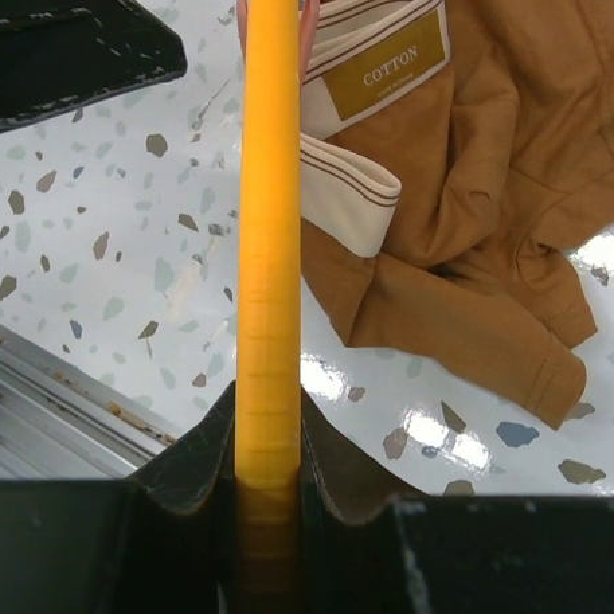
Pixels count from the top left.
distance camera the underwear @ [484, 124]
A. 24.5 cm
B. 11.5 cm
A
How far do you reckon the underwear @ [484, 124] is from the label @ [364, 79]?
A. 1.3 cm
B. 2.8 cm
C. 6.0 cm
C
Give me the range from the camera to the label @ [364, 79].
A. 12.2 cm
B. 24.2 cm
B
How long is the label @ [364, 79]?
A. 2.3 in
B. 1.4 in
A
